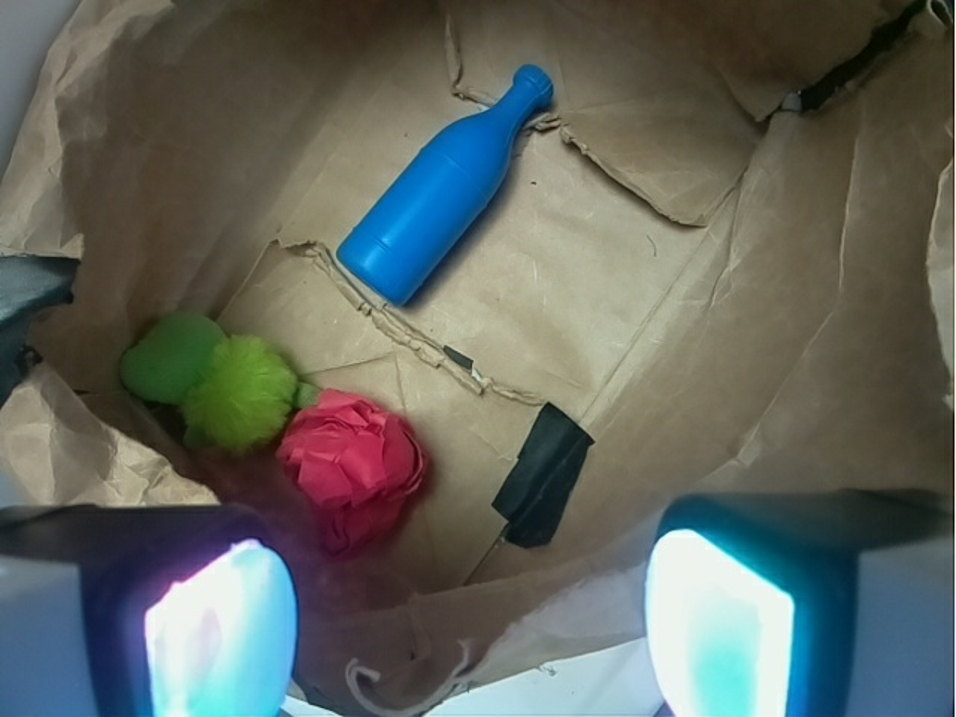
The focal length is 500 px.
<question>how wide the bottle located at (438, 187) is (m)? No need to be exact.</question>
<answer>0.03</answer>
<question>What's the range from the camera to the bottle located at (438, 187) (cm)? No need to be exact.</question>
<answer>18</answer>
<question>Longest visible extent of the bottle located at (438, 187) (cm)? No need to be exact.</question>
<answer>11</answer>
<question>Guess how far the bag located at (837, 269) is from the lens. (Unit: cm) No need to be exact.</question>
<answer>14</answer>
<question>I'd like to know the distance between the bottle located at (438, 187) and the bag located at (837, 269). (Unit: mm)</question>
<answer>133</answer>
